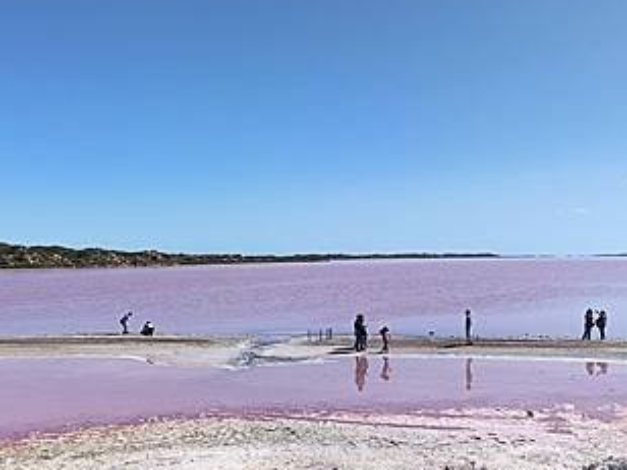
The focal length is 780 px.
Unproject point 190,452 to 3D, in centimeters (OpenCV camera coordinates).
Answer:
(-227, 407, 1462)

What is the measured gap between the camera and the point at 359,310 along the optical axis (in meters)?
56.0

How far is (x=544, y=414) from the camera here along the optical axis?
61.1 feet

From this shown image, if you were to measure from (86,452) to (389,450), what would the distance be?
5719 mm

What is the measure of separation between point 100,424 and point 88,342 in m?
18.0

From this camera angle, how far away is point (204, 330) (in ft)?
139

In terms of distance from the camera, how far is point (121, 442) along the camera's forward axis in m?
15.9

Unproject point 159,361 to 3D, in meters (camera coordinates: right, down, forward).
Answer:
(-5.93, 4.94, 30.63)

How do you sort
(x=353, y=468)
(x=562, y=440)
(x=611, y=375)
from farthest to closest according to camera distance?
1. (x=611, y=375)
2. (x=562, y=440)
3. (x=353, y=468)

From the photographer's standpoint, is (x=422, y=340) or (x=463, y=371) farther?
(x=422, y=340)

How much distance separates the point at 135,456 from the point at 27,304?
4983cm

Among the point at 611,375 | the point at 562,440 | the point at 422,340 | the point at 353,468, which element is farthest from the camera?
the point at 422,340

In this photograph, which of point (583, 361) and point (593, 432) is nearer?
point (593, 432)

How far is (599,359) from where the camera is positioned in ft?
93.8

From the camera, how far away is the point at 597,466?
488 inches

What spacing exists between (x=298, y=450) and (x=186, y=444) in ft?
7.69

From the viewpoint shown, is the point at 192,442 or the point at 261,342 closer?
the point at 192,442

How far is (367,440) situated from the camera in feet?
50.8

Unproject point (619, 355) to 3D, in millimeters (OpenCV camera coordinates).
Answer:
(11964, 4721, 29542)

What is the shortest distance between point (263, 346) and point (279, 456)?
20.0 m

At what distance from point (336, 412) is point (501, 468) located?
7384mm

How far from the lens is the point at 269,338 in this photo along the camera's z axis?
37350mm

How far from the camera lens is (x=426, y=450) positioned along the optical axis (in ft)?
47.5
